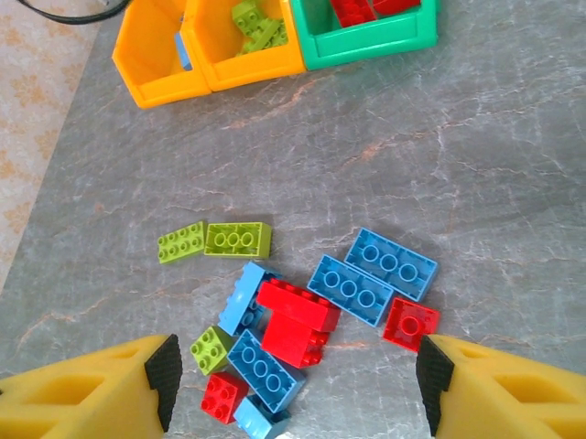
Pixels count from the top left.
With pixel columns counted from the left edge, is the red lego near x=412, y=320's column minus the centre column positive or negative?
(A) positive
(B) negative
A
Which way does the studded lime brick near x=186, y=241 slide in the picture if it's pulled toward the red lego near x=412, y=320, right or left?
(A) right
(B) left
A
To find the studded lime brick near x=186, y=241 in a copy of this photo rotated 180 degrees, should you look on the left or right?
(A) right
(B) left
A
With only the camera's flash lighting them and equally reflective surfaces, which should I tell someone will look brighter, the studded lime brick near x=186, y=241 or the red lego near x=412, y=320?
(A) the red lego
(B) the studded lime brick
A
